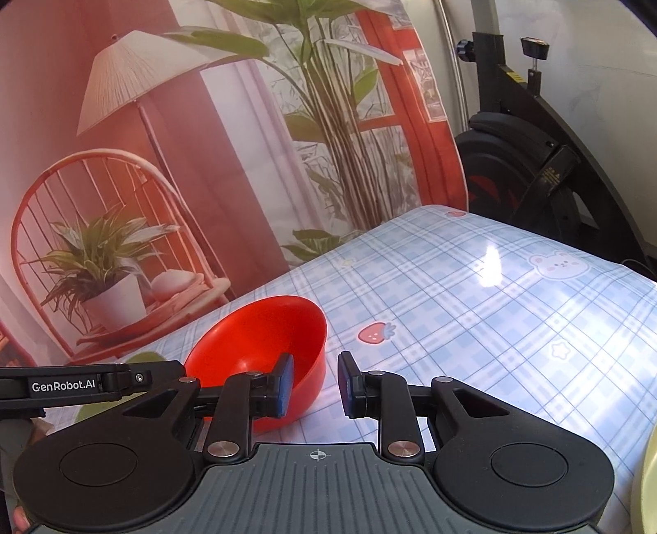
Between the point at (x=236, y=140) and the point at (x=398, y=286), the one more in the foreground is the point at (x=398, y=286).
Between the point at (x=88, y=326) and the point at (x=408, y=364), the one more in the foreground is the point at (x=408, y=364).
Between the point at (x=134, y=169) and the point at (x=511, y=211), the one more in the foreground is the point at (x=134, y=169).
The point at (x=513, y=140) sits 449 millimeters from the camera.
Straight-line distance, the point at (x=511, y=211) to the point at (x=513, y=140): 164 millimeters.
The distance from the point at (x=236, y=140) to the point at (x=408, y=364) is 414 millimeters.
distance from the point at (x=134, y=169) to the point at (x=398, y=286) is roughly 430 millimeters
